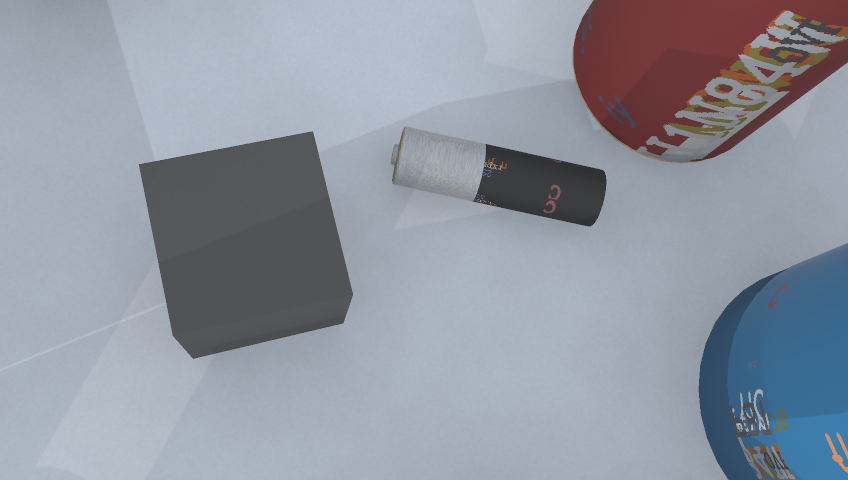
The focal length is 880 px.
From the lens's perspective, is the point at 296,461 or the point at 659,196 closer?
the point at 296,461

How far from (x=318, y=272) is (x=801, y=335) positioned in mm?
96

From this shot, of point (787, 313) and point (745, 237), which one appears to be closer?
point (787, 313)

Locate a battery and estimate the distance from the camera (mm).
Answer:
[498, 176], 205 mm

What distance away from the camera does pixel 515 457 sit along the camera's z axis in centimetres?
20.3

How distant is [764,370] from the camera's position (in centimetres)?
18.4

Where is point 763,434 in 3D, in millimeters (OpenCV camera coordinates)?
(72, 41, 185)

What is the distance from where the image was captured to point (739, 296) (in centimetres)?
21.9

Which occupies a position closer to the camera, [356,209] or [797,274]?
[797,274]

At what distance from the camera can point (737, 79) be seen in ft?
0.586

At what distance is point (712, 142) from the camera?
0.210m

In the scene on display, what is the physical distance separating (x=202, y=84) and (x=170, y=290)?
6.8 centimetres

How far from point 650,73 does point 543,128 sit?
0.127ft

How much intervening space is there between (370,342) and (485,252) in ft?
0.118

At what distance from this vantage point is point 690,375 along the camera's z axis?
0.214 meters

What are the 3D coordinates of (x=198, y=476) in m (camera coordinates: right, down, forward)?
(-0.050, 0.052, 0.192)

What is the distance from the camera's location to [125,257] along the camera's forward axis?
202mm

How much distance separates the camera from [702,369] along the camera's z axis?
214 millimetres
